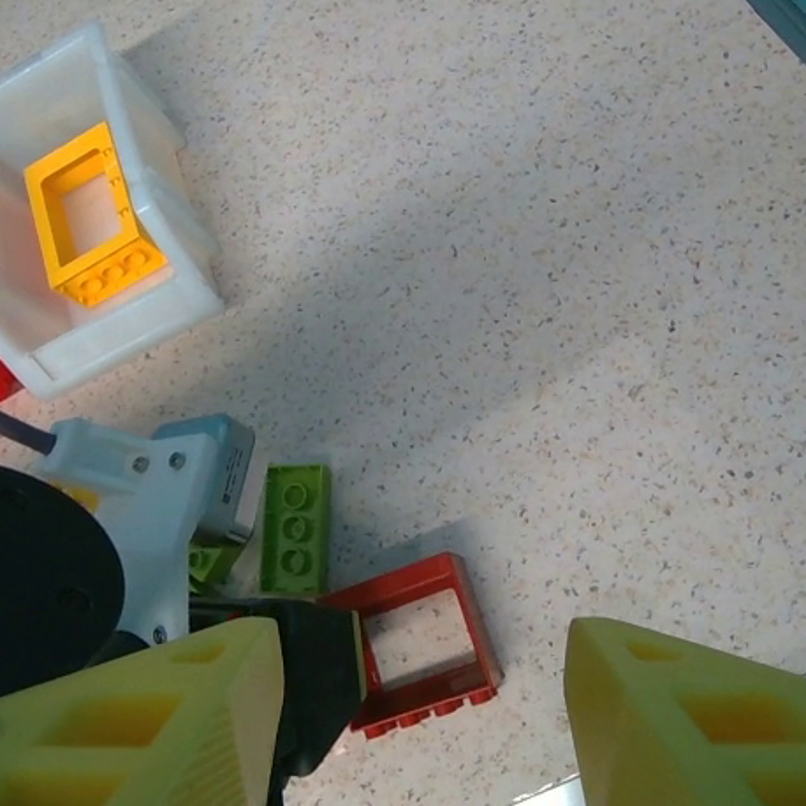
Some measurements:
Horizontal and vertical move so the jaws point at the white translucent plastic bin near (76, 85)?
(A) right: 20.4 cm and down: 5.8 cm
(B) left: 20.4 cm and up: 5.8 cm
(C) right: 20.4 cm and up: 5.8 cm
(D) left: 20.4 cm and down: 5.8 cm
B
Along the gripper's pointing direction, would the white translucent plastic bin lie beyond a 20 cm advance?
(A) Yes
(B) No
A
